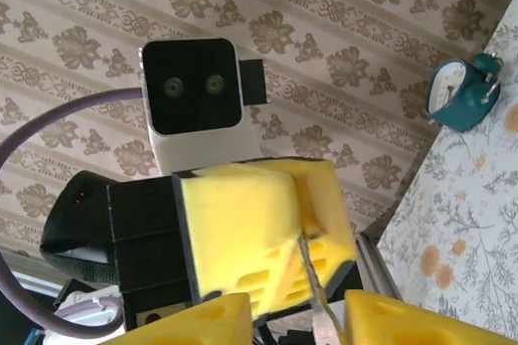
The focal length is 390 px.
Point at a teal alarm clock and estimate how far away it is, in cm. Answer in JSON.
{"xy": [463, 91], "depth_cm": 47.0}
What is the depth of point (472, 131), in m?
0.509
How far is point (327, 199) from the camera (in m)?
0.108
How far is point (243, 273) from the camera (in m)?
0.102
